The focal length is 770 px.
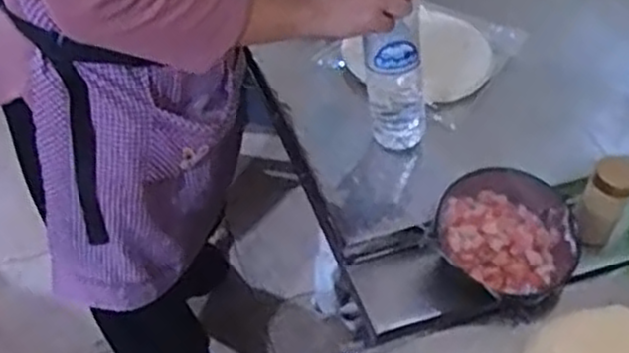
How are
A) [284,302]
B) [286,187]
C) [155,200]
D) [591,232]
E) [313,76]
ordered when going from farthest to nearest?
[286,187]
[284,302]
[313,76]
[155,200]
[591,232]

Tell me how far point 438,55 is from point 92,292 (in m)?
0.596

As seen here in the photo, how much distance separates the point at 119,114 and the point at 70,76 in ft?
0.245

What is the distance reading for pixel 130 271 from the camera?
1065 millimetres

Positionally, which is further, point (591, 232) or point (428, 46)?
point (428, 46)

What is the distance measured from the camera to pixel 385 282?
88.7cm

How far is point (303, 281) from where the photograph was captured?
172.2 cm

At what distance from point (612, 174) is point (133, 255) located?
1.994 ft

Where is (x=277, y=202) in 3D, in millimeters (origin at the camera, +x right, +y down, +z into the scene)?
(-94, 64, 1939)

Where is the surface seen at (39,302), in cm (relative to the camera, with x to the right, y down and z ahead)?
(-61.2, 28.0, 169.8)

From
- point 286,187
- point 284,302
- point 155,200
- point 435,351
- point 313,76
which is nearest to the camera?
point 435,351

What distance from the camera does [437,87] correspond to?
1031 mm

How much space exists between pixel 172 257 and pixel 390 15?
0.498 meters

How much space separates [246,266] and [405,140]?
969 millimetres

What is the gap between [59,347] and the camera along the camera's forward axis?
1652 millimetres

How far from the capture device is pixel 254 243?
1.881 m

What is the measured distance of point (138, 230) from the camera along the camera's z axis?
3.297 ft

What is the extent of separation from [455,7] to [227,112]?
0.407 metres

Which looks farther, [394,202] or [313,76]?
[313,76]

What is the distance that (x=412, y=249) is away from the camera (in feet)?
2.894

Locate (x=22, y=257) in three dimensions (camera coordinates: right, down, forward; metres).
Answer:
(-0.708, 0.195, 1.841)

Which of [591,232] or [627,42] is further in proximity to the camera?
[627,42]

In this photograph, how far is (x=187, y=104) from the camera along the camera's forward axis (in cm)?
93.3
